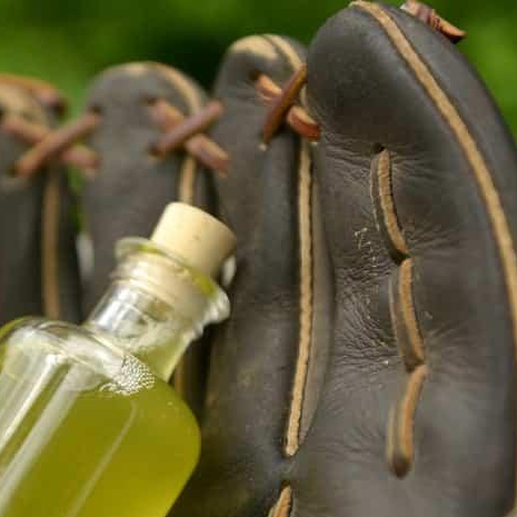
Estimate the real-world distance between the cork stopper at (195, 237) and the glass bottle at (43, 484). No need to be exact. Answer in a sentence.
The distance of the cork stopper at (195, 237) from the glass bottle at (43, 484) is about 0.07 m.

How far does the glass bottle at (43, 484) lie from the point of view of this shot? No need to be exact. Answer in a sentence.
The glass bottle at (43, 484) sits 0.44 m from the camera.

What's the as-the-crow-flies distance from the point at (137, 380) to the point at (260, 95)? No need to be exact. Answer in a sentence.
A straight line from the point at (137, 380) to the point at (260, 95) would be 0.09 m long.

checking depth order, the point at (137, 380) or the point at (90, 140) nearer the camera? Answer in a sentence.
Comparing the point at (137, 380) with the point at (90, 140), the nearer to the camera is the point at (137, 380).

